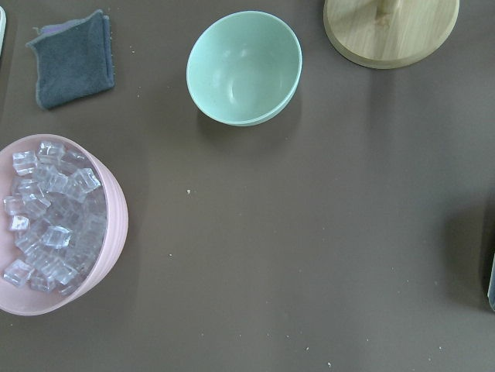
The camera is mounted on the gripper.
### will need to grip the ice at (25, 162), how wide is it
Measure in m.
0.028 metres

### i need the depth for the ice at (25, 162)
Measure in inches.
16.8 inches

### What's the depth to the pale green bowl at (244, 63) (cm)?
45.0 centimetres

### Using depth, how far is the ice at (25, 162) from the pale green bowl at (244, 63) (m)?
0.291 metres

